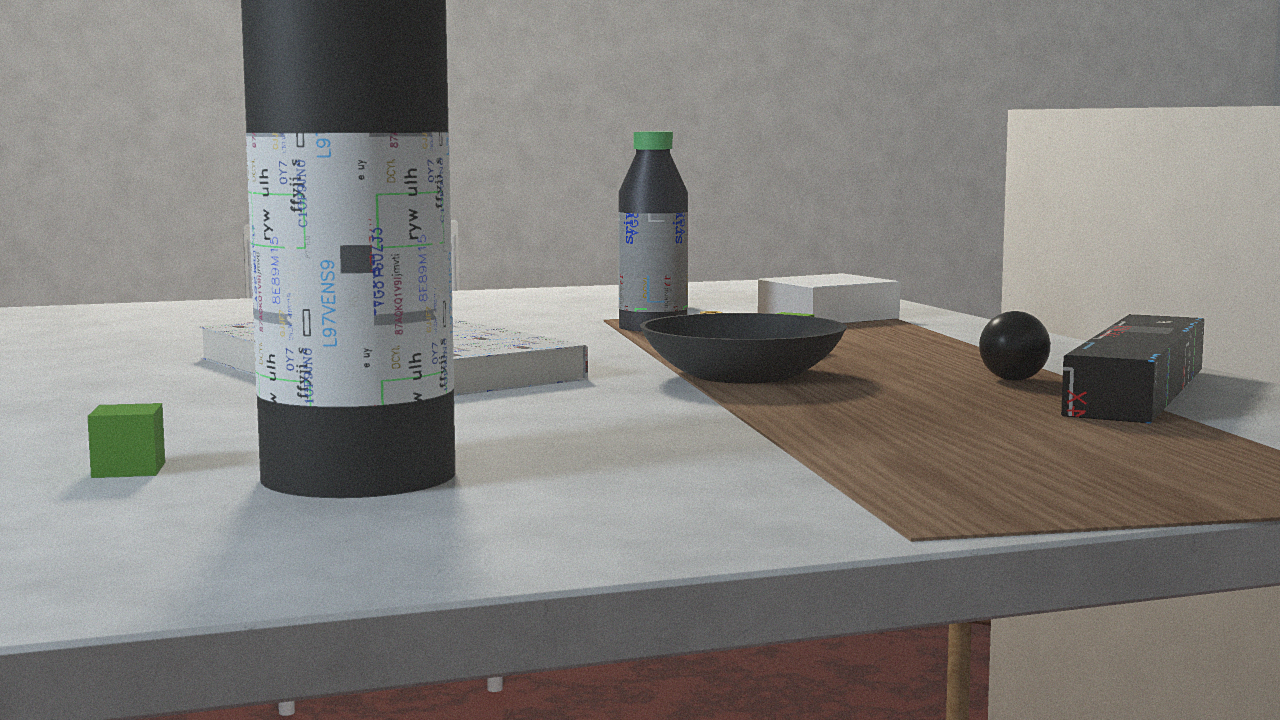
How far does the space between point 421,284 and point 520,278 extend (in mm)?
3579

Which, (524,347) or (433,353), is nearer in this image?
(433,353)

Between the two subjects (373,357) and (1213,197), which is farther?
(1213,197)

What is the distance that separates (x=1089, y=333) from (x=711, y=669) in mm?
1615

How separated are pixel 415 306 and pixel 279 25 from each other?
129 mm

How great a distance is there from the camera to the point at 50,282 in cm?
387.6

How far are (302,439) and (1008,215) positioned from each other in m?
1.158

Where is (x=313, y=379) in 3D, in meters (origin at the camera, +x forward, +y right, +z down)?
(0.661, -0.139, 0.008)

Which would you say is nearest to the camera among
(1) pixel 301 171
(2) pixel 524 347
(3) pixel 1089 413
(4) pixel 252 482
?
(1) pixel 301 171

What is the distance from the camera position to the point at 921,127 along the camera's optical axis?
14.872 ft

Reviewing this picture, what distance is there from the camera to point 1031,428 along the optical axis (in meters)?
0.808

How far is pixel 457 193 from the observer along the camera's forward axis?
4.151 m

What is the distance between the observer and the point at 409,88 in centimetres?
65.5

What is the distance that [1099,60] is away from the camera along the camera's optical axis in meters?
4.678

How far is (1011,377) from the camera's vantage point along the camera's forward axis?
0.947 m

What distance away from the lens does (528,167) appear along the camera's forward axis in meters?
4.199

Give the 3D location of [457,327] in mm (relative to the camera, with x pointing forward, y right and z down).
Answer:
(1052, -123, -22)

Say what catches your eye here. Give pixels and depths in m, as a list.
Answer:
- block (126, 440): 0.706 m
